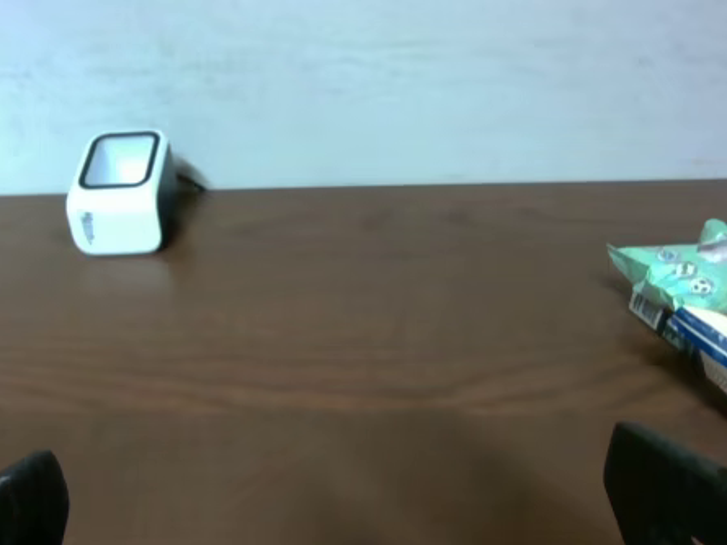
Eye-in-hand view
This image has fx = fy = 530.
> Does the end effector have to travel left to line up with the long crinkled pouch near (704, 274)?
no
